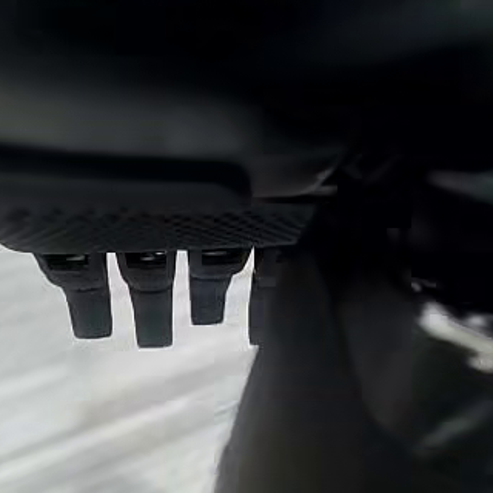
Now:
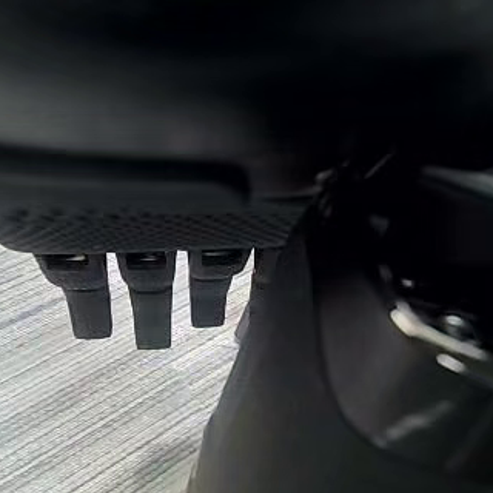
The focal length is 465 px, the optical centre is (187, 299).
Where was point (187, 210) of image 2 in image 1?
on the gripper
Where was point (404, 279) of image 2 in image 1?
on the gripper
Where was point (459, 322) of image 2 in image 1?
on the gripper
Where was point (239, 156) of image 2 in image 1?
on the gripper
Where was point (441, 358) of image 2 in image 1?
moved
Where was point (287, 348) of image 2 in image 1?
on the gripper
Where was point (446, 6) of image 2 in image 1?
on the gripper
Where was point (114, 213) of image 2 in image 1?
on the gripper
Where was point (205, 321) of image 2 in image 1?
on the gripper
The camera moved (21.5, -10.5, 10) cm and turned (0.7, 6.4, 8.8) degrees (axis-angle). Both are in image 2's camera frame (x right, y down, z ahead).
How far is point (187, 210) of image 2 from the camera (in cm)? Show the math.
Same point in image 1: it moves with the camera, so can't triangulate
Estimated depth ≈ 7.7 cm
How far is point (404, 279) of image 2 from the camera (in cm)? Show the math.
Same point in image 1: it moves with the camera, so can't triangulate
Estimated depth ≈ 6.1 cm
